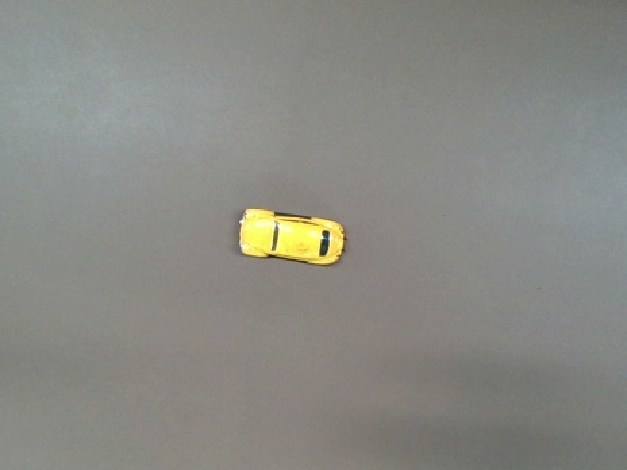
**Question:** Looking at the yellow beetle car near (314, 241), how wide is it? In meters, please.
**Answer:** 0.04

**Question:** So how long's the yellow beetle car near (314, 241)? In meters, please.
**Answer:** 0.10

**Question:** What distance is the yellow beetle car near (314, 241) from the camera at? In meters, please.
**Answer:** 0.52

